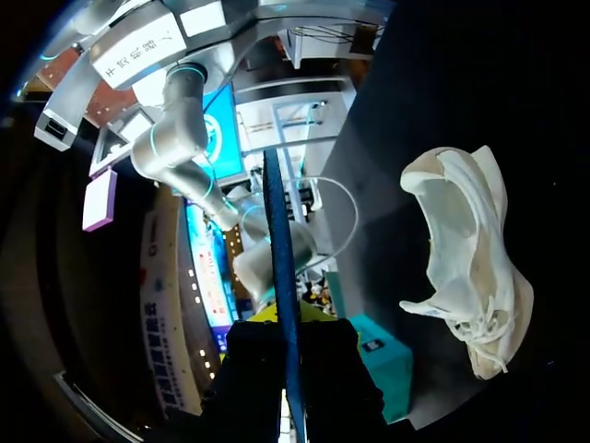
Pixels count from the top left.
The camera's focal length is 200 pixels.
Q1. Of the spot at pixel 410,251 and the spot at pixel 332,233, is the latter farther from the camera? Answer yes or no.
A1. Yes

Q2. Tell me how far it is between the spot at pixel 300,143 and the spot at pixel 298,82. (in inches) Answer in a sentence.
A2. The actual distance between the spot at pixel 300,143 and the spot at pixel 298,82 is close to 28.3 inches.

Q3. Could you estimate how far the spot at pixel 298,82 is from the camera, in inches? Answer in a sentence.
A3. The spot at pixel 298,82 sits 60.9 inches from the camera.

Q4. Of the spot at pixel 405,123 and the spot at pixel 415,353, which one is farther from the camera? Answer in a sentence.
A4. Out of the spot at pixel 415,353 and the spot at pixel 405,123, the one further from the camera is the spot at pixel 415,353.

Q5. What's the depth to the spot at pixel 200,246, in inches? Answer in a sentence.
A5. The range from the camera to the spot at pixel 200,246 is 240.7 inches.

Q6. Camera-to-spot at pixel 300,143 range, in inches? Answer in a sentence.
A6. From where the picture was taken, the spot at pixel 300,143 is about 60.7 inches away.

